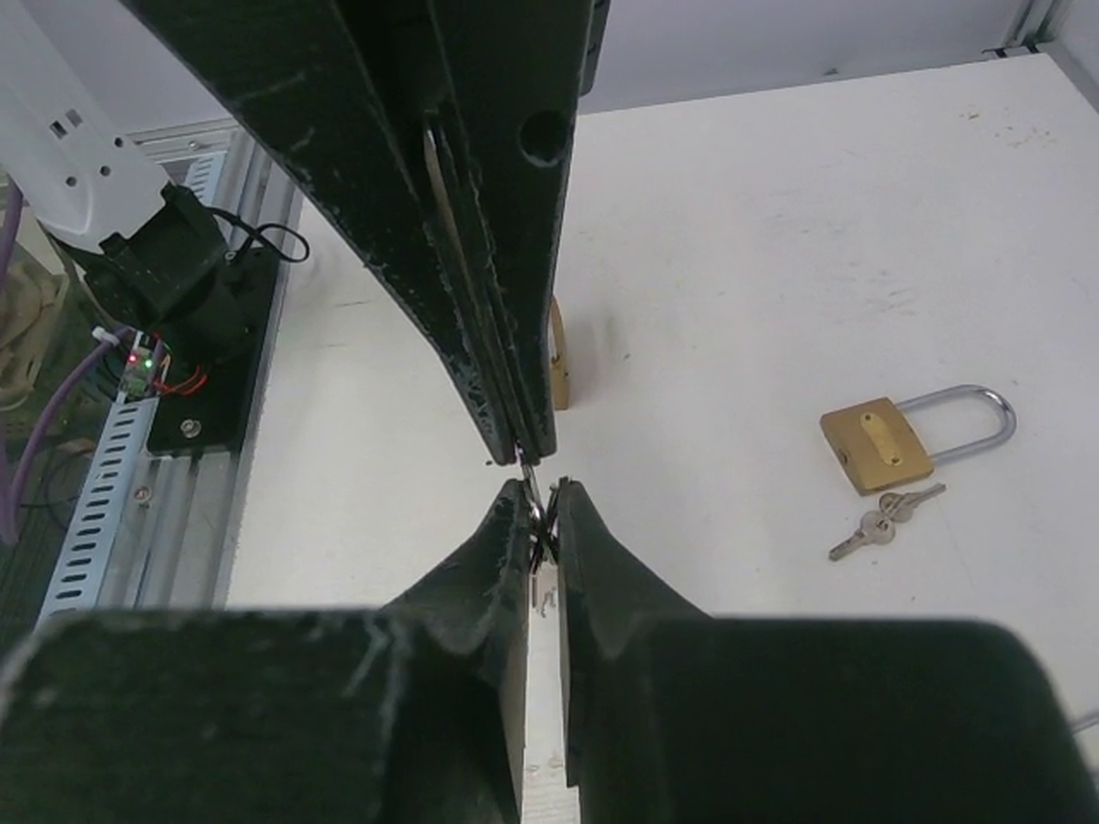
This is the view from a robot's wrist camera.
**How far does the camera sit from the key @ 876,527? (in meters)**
About 0.397 m from the camera.

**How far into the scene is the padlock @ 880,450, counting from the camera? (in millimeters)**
It's roughly 408 mm from the lens.

